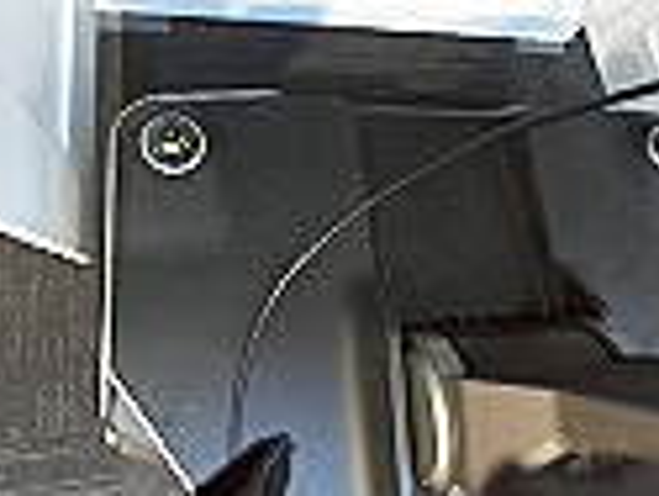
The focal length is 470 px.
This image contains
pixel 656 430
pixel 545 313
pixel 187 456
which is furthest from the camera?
pixel 545 313

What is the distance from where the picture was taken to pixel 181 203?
0.420 m

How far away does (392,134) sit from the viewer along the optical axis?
54.0 centimetres

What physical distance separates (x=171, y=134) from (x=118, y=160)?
0.050 m

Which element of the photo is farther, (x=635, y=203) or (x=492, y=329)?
(x=635, y=203)

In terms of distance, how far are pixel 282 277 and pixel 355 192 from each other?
0.111 meters

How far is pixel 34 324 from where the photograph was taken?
62.7cm

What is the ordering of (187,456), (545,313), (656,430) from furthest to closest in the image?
(545,313) → (187,456) → (656,430)

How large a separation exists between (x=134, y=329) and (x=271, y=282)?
4.61 inches

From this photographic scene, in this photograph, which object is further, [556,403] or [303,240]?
[303,240]

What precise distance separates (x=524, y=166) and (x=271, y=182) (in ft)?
0.942

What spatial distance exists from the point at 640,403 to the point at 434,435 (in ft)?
0.530

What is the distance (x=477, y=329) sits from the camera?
390 millimetres

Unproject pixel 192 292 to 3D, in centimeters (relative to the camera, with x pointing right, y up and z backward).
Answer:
(-11.5, -3.8, -40.1)

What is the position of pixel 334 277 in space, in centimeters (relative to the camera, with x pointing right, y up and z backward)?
(0.5, -2.7, -43.1)

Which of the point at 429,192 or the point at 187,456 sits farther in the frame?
the point at 429,192

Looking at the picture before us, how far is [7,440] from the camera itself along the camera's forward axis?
60.1 cm

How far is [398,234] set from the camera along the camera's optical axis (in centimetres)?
49.1

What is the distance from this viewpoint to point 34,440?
0.607m

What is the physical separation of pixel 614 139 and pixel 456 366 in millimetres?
385

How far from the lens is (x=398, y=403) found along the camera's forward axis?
37.0cm

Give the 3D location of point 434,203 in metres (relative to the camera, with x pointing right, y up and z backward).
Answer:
(0.116, 0.049, -0.515)

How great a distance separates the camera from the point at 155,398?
0.374 m
